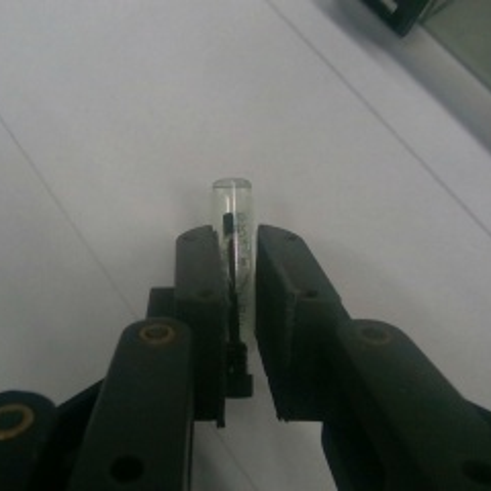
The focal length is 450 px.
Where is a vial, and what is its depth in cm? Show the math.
Pixel: (232, 189)
Edges: (233, 179), (233, 340)
Apparent size = 340 - 179 = 161 px
Real size ≈ 3.5 cm
Depth = focal length · real size / apparent size = 450 · 3.5 / 161 = 9.8 cm
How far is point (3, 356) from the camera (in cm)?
12.2
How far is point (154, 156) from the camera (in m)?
0.134
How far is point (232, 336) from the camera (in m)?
0.090
